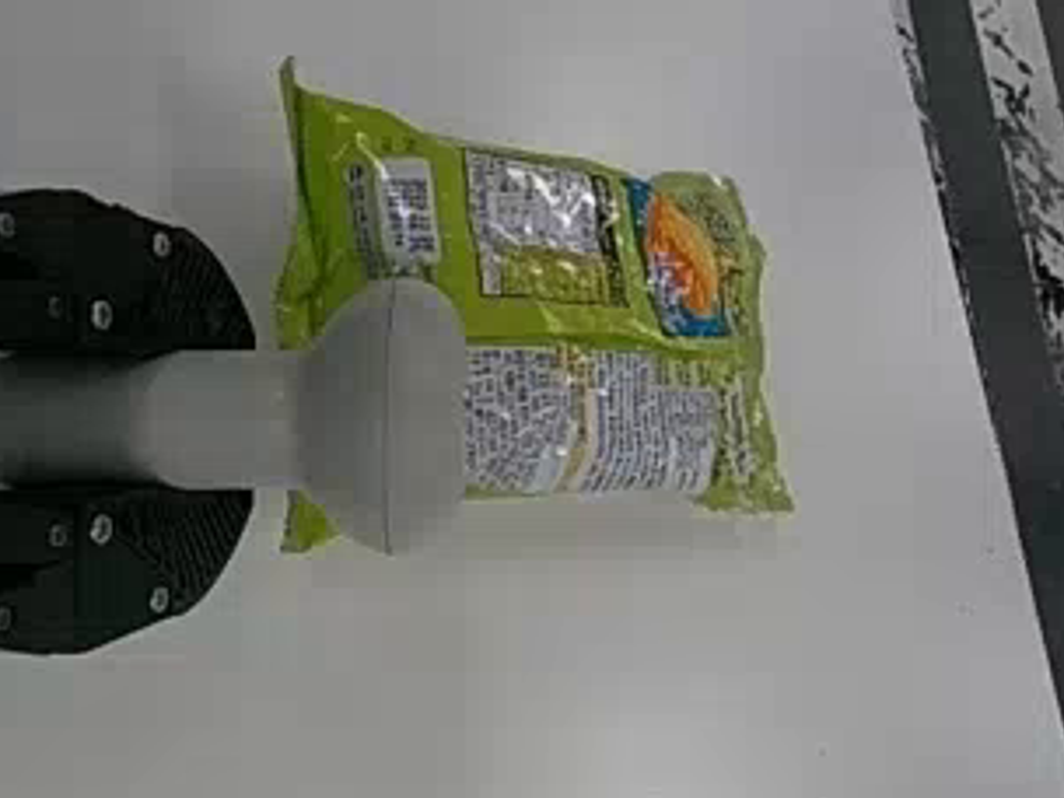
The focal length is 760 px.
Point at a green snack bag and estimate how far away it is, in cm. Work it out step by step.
Position in the image: (596, 264)
Edges: (523, 494), (543, 155)
Span in pixels = √((543 − 523)² + (494 − 155)²) = 340 px
Real span ≈ 13.0 cm
Distance from the camera = focal length × real span ÷ span in pixels = 760 × 13.0 ÷ 340 = 29.1 cm
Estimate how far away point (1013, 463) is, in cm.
183.0
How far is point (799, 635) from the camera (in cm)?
37.1
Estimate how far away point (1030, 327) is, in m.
2.010
